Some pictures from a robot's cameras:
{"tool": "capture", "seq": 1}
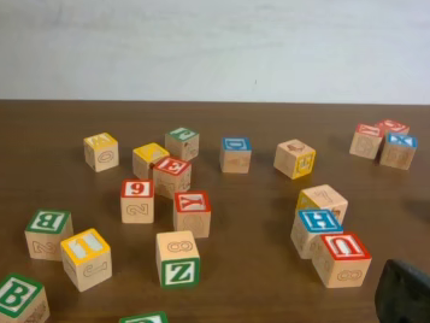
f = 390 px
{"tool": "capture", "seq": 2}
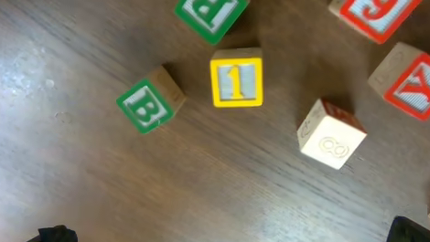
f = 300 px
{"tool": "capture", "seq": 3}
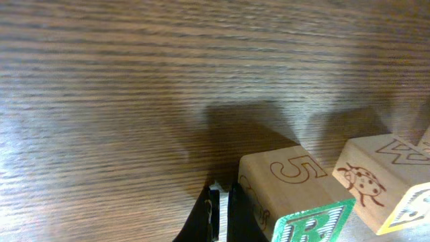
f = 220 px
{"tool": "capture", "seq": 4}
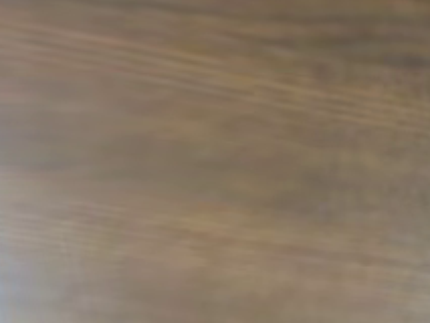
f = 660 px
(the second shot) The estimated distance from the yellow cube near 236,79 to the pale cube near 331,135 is three inches.
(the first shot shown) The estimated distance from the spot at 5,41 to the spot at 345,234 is twenty-one inches.
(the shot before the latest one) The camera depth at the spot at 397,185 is three inches.
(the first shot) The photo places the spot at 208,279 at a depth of twelve inches.
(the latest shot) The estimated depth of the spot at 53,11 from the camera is eight inches.
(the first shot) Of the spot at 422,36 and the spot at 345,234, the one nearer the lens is the spot at 345,234.
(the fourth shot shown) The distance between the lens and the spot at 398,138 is eight inches.
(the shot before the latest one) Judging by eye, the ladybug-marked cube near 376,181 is four inches from the camera.
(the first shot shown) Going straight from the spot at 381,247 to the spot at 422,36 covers fifteen inches.
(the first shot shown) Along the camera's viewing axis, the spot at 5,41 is twenty-one inches out.
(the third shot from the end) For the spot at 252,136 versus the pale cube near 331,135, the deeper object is the spot at 252,136.
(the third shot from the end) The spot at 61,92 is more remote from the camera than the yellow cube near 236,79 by two inches.
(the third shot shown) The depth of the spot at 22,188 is three inches.
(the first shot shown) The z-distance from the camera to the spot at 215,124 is twenty-two inches.
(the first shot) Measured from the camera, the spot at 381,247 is fifteen inches away.
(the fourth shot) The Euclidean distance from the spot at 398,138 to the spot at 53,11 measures four inches.
